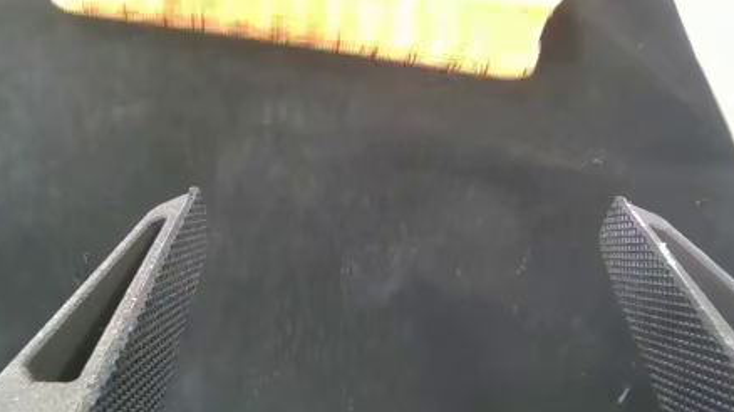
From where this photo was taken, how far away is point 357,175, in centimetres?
Approximately 35.4 centimetres.
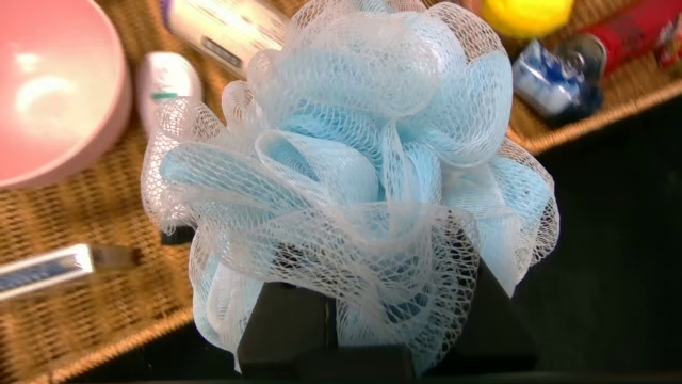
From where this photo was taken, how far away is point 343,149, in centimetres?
Approximately 8.3 centimetres.
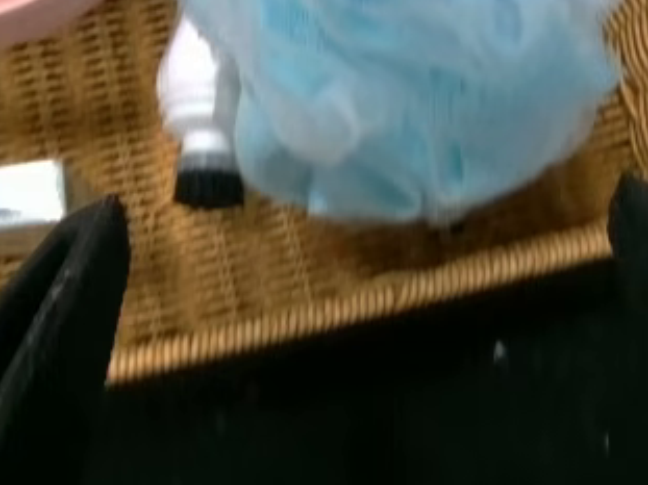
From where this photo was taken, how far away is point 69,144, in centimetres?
Approximately 26.6 centimetres.
